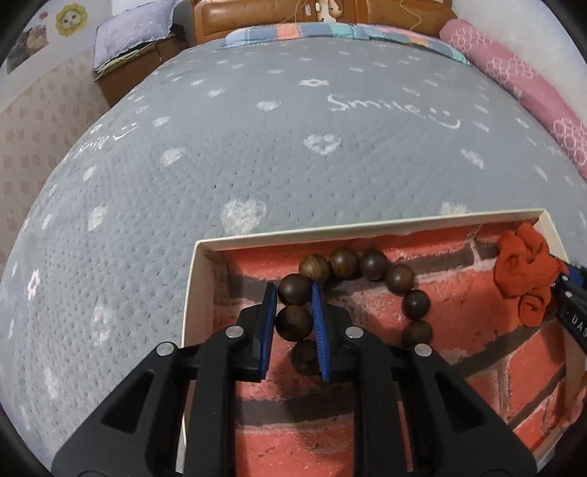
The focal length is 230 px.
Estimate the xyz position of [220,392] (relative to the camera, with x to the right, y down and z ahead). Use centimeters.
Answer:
(-1.9, 4.1, 4.6)

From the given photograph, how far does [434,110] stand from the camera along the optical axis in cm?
29.0

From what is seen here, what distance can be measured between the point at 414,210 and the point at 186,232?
194mm

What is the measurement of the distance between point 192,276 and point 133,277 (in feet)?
0.29

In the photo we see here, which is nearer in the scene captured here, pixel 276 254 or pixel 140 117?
pixel 276 254

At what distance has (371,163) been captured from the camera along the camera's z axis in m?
0.21

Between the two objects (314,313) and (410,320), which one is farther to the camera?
(410,320)

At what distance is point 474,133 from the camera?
0.25 m

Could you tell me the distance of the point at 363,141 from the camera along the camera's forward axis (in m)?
0.23

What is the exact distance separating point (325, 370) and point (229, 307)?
9.3cm

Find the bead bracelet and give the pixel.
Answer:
(367,264)

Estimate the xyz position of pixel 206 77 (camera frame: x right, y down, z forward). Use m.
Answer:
(-0.228, -0.409, 0.456)

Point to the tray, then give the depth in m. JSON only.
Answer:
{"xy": [371, 228], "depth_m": 0.131}

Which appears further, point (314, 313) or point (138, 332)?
point (138, 332)

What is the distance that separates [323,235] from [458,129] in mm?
315

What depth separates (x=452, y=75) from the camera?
1.543 feet

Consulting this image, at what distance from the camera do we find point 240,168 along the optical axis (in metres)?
0.22

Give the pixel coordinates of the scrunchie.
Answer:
(520, 271)

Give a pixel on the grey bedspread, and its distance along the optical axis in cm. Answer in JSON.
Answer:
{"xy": [256, 146], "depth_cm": 24.0}

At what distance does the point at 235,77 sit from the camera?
0.42m

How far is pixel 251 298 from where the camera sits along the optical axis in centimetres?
14.3
